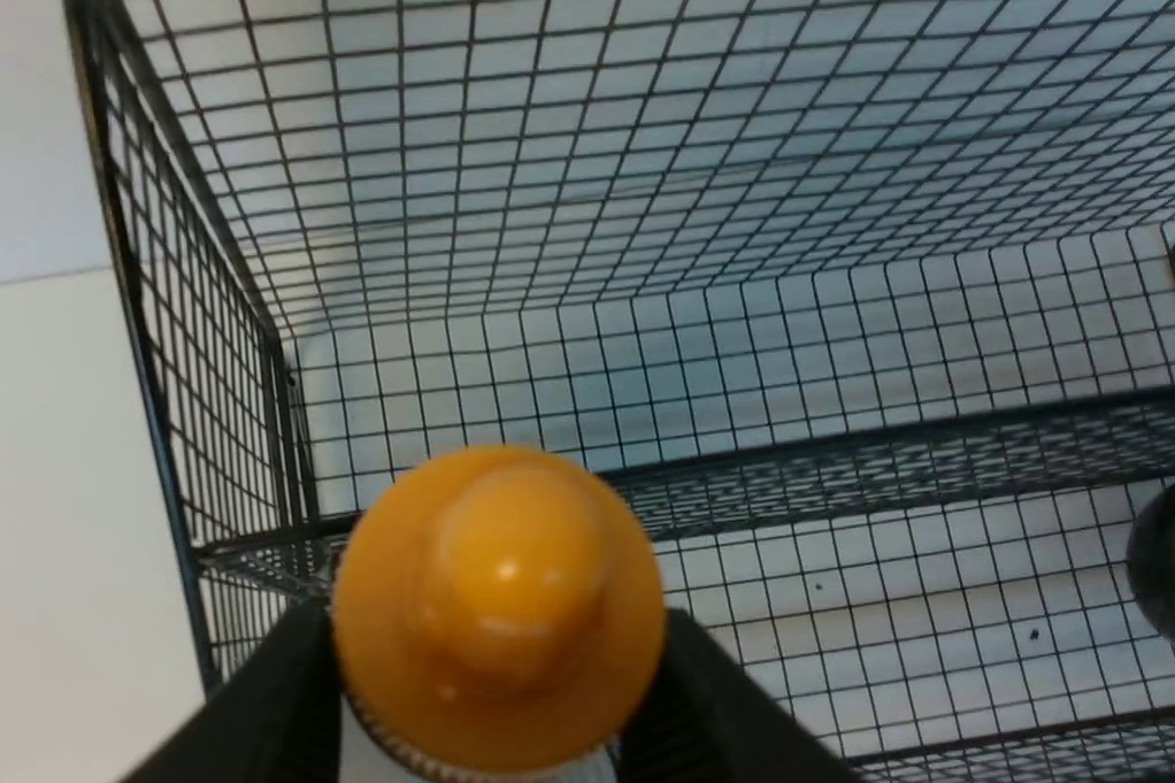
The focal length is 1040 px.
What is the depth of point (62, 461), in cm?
38.3
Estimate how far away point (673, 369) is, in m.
0.394
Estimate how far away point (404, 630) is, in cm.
9.6
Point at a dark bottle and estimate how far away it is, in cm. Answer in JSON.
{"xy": [1162, 536], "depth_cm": 33.5}
